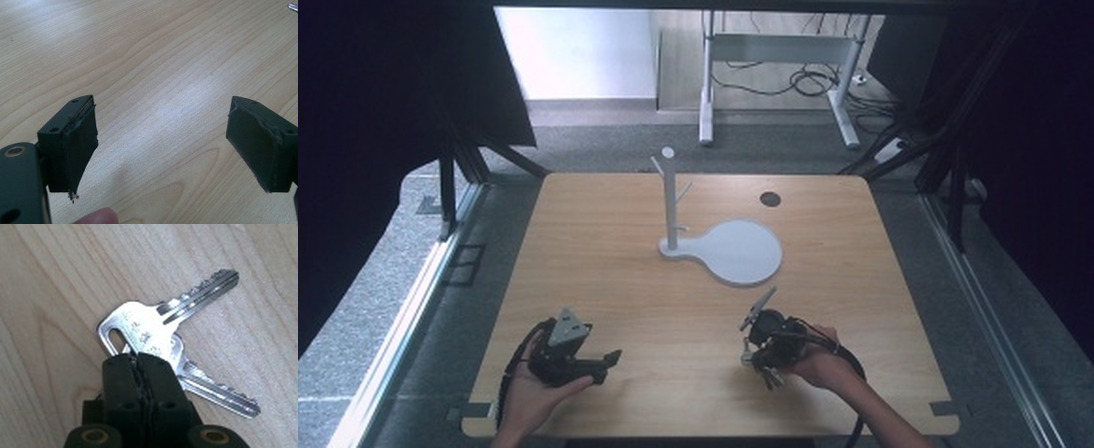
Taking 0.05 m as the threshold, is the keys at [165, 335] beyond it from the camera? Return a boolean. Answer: True
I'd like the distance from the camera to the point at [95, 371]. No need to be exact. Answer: Roughly 0.12 m
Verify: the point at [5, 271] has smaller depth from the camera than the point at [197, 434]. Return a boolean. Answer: False
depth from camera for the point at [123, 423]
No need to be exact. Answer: Roughly 0.08 m
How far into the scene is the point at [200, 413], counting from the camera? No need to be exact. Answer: Roughly 0.12 m
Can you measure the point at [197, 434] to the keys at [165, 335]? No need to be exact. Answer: Roughly 0.05 m
